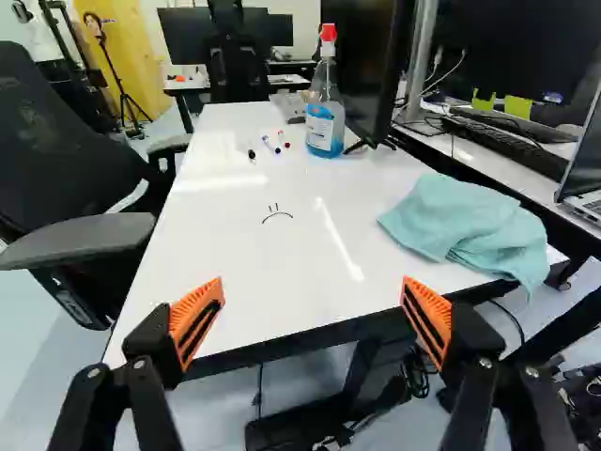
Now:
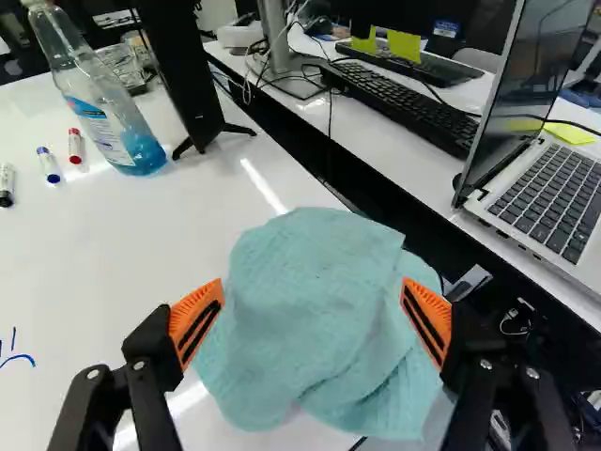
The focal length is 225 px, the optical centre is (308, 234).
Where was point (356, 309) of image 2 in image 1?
[494, 212]
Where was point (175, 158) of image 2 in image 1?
[345, 153]
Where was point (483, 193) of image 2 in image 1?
[578, 197]
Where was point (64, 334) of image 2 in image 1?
[307, 209]
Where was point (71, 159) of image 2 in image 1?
[285, 144]
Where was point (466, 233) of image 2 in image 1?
[564, 218]
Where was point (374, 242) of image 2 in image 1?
[499, 196]
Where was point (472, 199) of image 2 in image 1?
[570, 199]
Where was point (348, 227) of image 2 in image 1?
[481, 188]
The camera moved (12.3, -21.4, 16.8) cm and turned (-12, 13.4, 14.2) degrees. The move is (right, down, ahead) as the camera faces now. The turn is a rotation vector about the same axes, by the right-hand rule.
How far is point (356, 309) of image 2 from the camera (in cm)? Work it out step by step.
Match in image 1: (494, 212)
Lens distortion: small
With the camera's turn undone = (494, 212) rotated by (12, -13.4, -14.2) degrees = (412, 134)
Disparity in y = 134 - 309 = -175 px
Pixels from centre = 134 - 234 = -100 px
Depth = (focal length × move down - pixels from centre × move ahead) / disparity = (225 × (-21.4) - (-100) × 16.8) / (-175) = (-4815 - (-1680)) / (-175) = -3135 / (-175) = 17.9 cm
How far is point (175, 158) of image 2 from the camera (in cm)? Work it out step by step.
Match in image 1: (345, 153)
Lens distortion: small
With the camera's turn undone = (345, 153) rotated by (12, -13.4, -14.2) degrees = (264, 94)
Disparity in x = 264 - 175 = 89 px
Pixels from centre = 264 - 308 = -44 px
Depth = (focal length × move right - pixels from centre × move ahead) / disparity = (225 × 12.3 - (-44) × 16.8) / 89 = (2767.5 - (-739.2)) / 89 = 3506.7 / 89 = 39.4 cm
